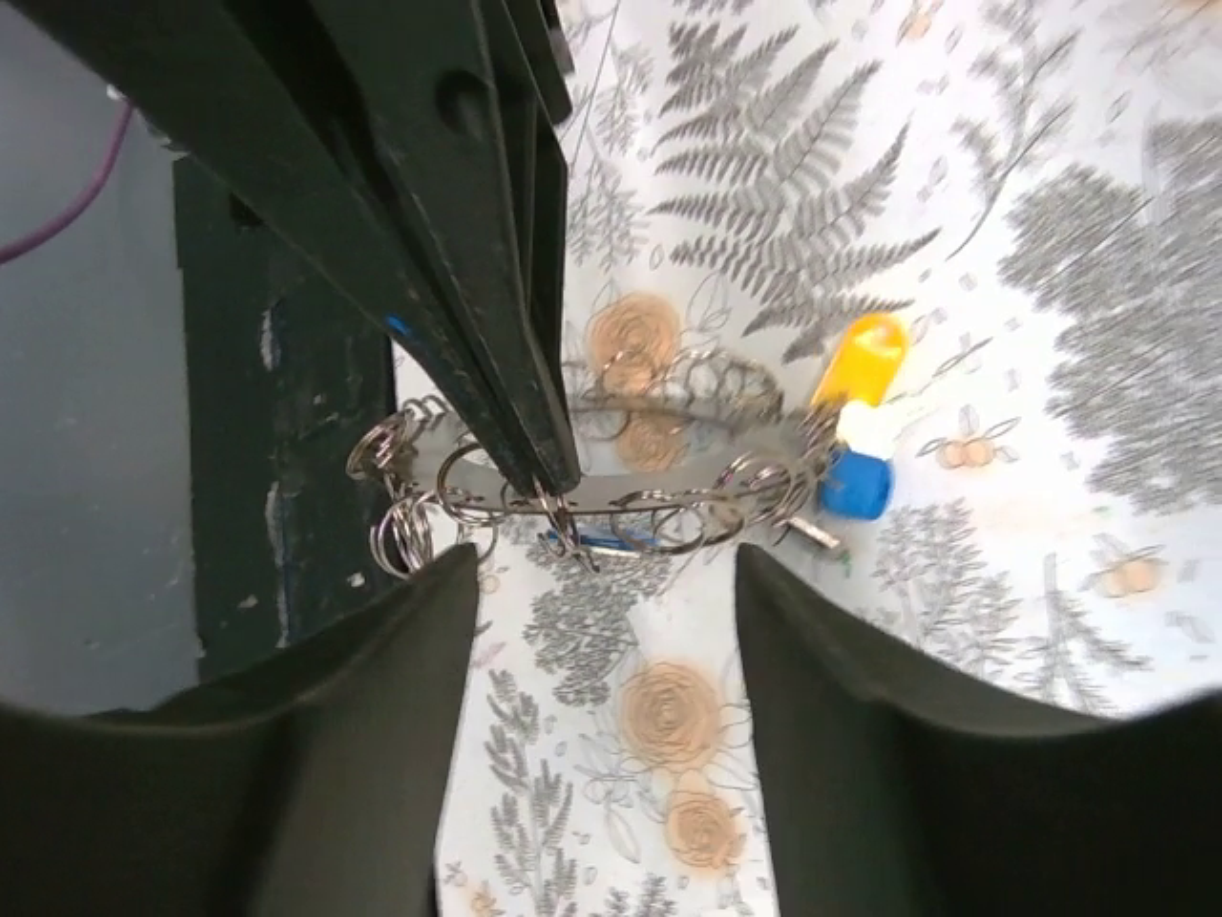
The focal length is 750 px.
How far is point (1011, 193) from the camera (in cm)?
26.3
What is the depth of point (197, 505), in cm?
37.4
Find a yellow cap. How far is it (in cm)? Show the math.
Location: (871, 352)
Edge pixels: (838, 352), (890, 379)
Apparent size = √((890 − 838)² + (379 − 352)²) = 59 px
Physical size ≈ 2.1 cm
Depth = focal length × physical size ÷ apparent size = 750 × 2.1 ÷ 59 = 26.7 cm
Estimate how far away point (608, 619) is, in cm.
29.5
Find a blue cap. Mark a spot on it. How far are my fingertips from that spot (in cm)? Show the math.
Where the fingertips would meet: at (604, 563), depth ≈ 14.9 cm
Blue cap: at (854, 491), depth ≈ 25.5 cm
Ahead = object depth − fingertip depth = 25.5 − 14.9 = 10.6 cm
Right of the fingertips ≈ 8.4 cm
Down from the fingertips ≈ -1.1 cm
Straight-line distance = √(ahead² + right² + down²) = √(10.6² + 8.4² + (-1.1)²) = 13.6 cm
